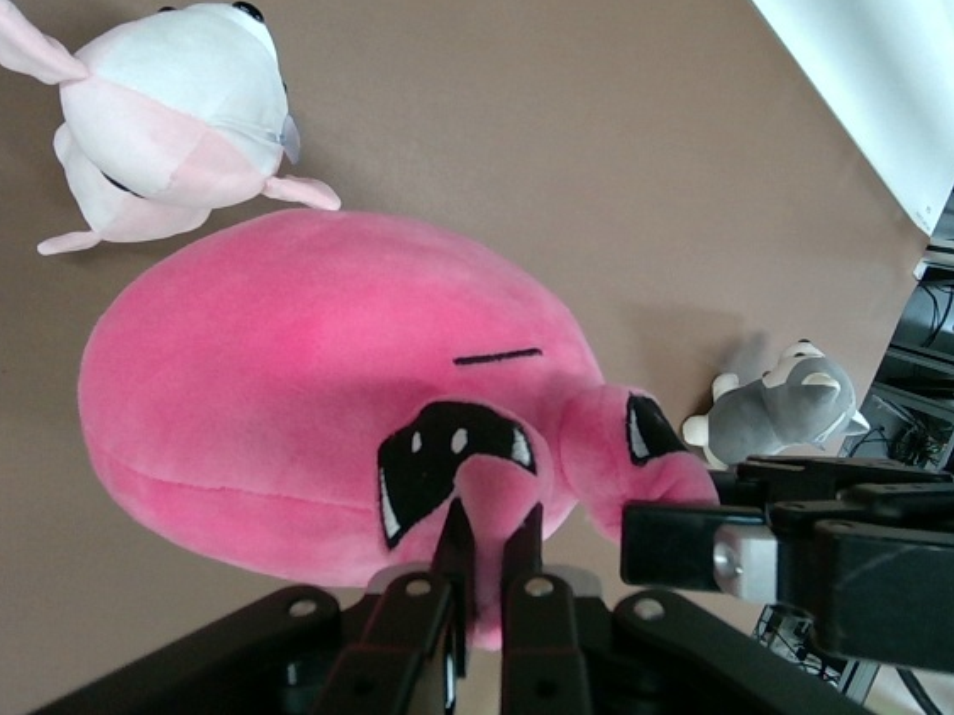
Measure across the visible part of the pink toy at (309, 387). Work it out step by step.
Actual size: about 17.7 cm
Endpoints: (101, 320), (656, 499)
Size in the image = sqrt((656 - 101)^2 + (499 - 320)^2) = 583 px
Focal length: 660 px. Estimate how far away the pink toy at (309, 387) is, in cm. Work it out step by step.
Distance = focal length * actual size / size in the image = 660 * 17.7 / 583 = 20.0 cm
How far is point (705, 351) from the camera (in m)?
0.848
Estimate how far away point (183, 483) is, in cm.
18.4
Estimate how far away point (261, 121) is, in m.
0.339
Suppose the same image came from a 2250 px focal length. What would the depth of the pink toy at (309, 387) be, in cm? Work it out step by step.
Distance = focal length * actual size / size in the image = 2250 * 17.7 / 583 = 68.3 cm
